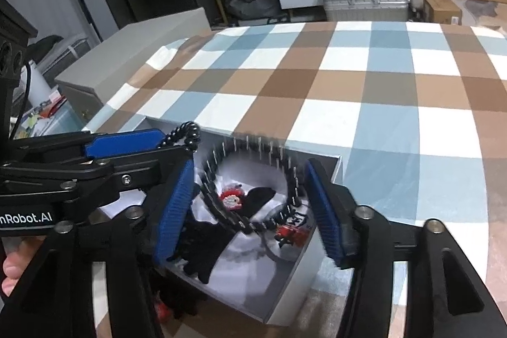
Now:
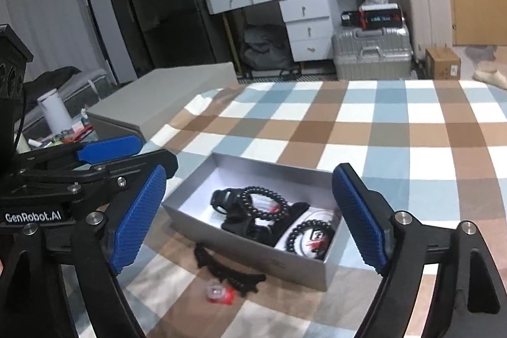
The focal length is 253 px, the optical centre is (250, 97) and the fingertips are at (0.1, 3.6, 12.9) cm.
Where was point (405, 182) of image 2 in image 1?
[414, 159]
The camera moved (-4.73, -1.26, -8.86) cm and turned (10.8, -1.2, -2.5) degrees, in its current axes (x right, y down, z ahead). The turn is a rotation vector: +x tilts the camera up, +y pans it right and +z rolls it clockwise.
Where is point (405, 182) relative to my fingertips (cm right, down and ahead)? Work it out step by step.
Match in image 1: (414, 159)
Lens distortion: too large to triangulate
Depth by eye: about 24.8 cm
Right of the camera: about 18.5 cm
Down from the camera: about 10.2 cm
From the fingertips = (right, down, depth) - fingertips = (18.5, 10.2, 24.8) - (0.1, 3.6, 12.9) = (18.4, 6.6, 11.9) cm
Between the fingers? no
